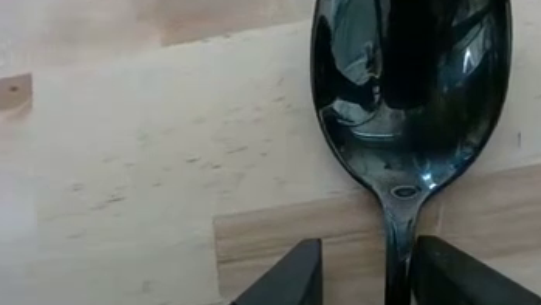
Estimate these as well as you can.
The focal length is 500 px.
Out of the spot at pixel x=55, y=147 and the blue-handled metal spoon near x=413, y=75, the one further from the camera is the spot at pixel x=55, y=147.
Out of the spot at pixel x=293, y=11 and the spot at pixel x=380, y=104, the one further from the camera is the spot at pixel x=293, y=11.
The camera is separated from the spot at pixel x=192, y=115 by twelve centimetres.
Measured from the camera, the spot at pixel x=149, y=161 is twelve centimetres away.
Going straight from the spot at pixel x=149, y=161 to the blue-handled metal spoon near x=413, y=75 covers six centimetres.
